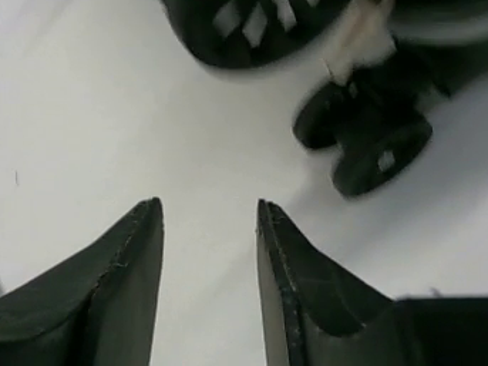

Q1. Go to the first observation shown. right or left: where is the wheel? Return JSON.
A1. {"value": "right"}

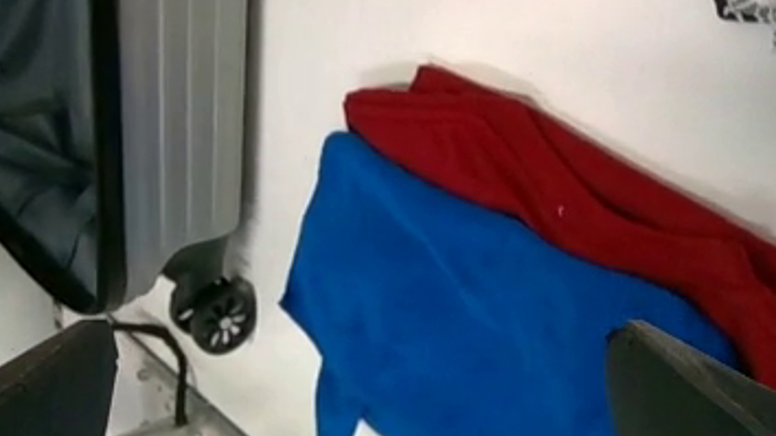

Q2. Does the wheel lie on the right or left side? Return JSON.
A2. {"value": "left"}

